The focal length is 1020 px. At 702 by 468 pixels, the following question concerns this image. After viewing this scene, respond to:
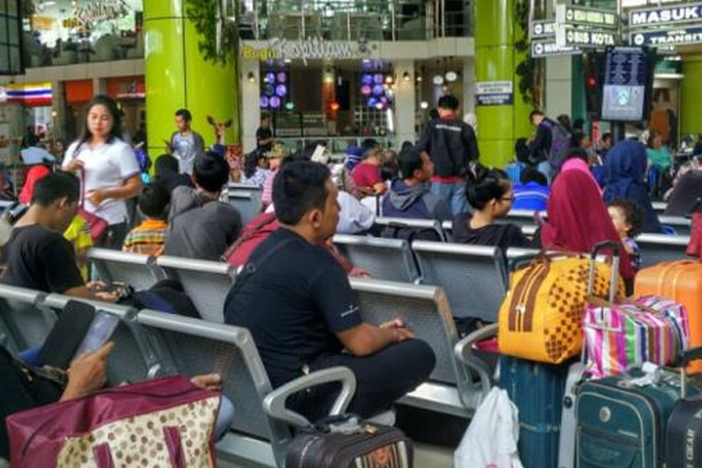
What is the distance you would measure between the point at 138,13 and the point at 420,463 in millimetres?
31363

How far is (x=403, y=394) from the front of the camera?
3.89 metres

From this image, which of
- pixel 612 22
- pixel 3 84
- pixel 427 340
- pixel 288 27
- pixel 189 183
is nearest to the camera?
pixel 427 340

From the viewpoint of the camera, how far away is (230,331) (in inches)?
131

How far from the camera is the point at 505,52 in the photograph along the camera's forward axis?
19464 mm

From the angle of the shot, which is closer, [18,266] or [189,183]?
[18,266]

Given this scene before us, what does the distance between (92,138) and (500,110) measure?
44.9 ft

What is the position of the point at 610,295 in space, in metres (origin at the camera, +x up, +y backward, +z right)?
(-0.23, -3.83, 0.97)

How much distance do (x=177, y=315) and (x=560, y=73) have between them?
20.3m

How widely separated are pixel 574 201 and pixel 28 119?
36289 mm

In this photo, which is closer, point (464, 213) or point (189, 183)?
point (464, 213)

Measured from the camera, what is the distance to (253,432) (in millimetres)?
3816

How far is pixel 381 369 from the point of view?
12.3 ft

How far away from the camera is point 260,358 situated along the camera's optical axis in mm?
3526

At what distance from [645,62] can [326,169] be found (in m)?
9.83

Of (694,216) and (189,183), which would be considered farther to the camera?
(189,183)

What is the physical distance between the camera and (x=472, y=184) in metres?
5.50

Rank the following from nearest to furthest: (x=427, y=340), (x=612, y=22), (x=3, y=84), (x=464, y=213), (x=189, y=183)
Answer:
(x=427, y=340), (x=464, y=213), (x=189, y=183), (x=612, y=22), (x=3, y=84)

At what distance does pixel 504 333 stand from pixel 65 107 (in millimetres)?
34142

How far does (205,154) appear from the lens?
6.90 metres

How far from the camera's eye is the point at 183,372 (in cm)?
387

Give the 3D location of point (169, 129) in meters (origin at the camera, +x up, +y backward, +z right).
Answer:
(1.51, -14.83, -2.62)

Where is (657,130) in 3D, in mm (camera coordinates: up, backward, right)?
(2629, -25845, 7767)
